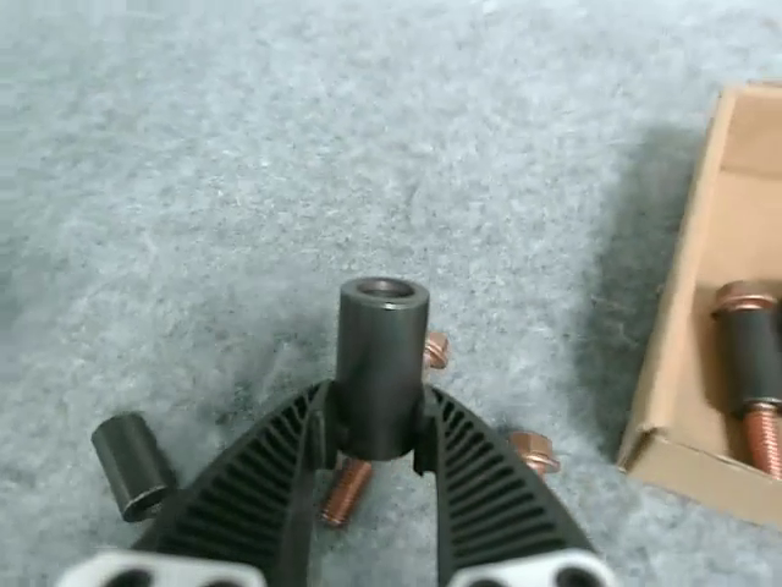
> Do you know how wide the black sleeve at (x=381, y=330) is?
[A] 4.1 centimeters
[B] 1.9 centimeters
B
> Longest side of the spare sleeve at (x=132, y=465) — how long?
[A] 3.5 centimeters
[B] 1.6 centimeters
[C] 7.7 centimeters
A
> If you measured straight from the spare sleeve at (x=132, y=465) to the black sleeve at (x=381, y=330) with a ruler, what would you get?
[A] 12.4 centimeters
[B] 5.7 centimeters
A
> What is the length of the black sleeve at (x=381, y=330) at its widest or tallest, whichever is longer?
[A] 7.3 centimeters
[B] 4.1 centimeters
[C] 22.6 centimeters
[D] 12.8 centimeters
B
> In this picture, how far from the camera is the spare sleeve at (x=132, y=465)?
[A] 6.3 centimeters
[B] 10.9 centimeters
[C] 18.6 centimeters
C
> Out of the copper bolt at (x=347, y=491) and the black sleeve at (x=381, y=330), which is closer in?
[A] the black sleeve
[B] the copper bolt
A
